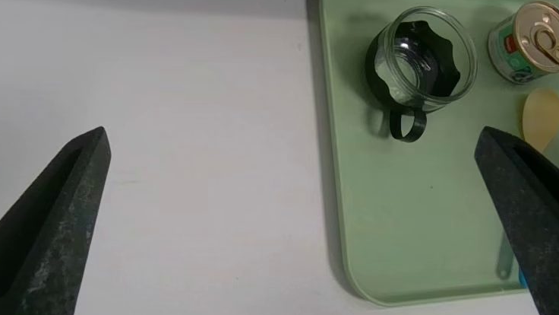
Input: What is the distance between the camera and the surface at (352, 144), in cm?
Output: Approximately 38.1 centimeters.
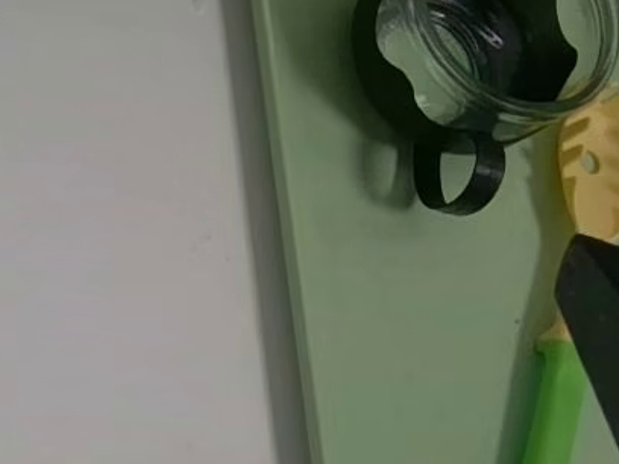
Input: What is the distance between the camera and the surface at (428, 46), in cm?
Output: Approximately 30.5 centimeters.
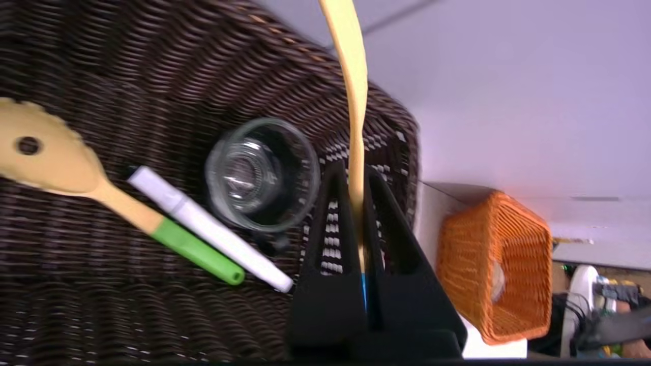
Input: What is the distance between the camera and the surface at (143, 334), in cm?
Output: Approximately 17.0 centimeters.
